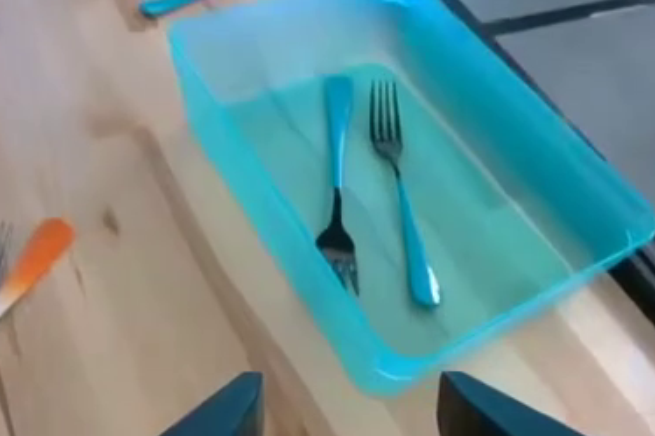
the teal tray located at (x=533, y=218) camera range: 38.0 centimetres
lateral correction for the teal tray: right
